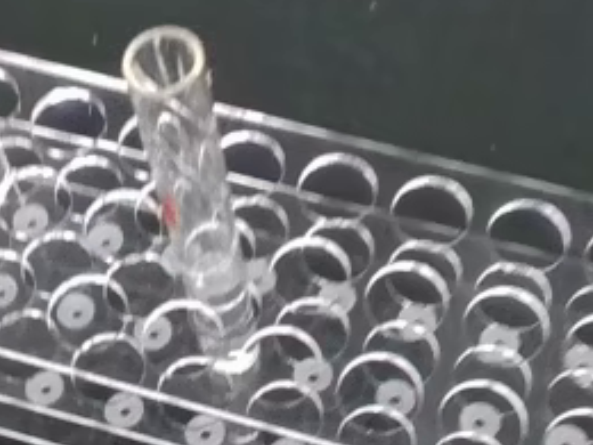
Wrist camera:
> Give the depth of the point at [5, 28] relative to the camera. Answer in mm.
456 mm
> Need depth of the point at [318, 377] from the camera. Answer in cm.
39.0 cm
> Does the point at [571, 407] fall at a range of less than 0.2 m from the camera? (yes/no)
No
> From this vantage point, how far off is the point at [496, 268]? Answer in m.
0.383 m
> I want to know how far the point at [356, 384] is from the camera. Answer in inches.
15.4 in
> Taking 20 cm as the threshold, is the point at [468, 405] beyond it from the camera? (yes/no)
Yes
